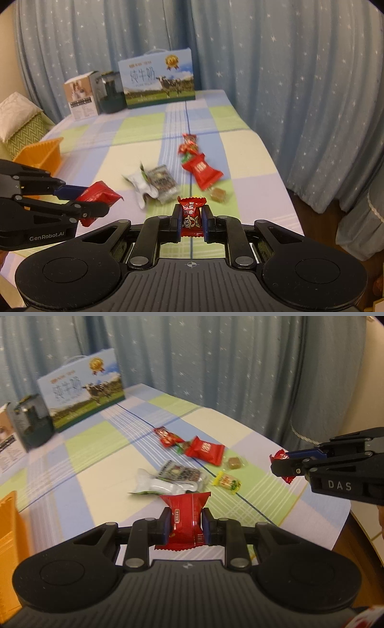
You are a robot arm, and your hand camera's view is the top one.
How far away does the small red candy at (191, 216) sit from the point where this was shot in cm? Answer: 13.2 centimetres.
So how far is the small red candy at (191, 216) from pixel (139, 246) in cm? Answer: 7.0 centimetres.
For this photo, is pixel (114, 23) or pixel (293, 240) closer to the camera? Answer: Pixel (293, 240).
